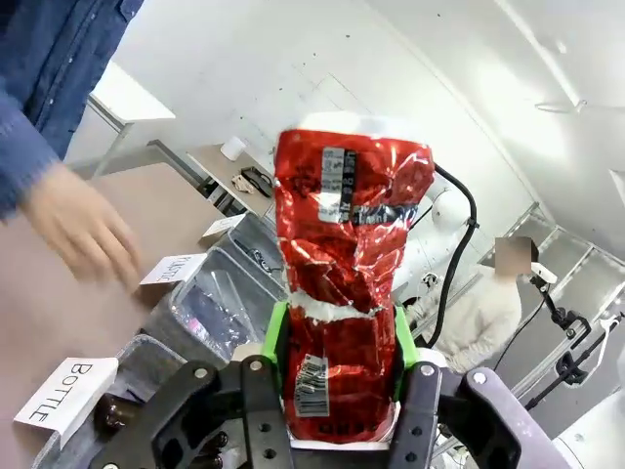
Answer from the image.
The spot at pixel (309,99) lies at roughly 349.0cm from the camera.
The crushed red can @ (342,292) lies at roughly 10.6cm from the camera.
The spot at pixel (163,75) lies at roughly 278.4cm from the camera.
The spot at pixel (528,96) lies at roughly 217.3cm from the camera.
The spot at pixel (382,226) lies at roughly 10.2cm from the camera.
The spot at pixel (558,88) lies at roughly 177.3cm from the camera.
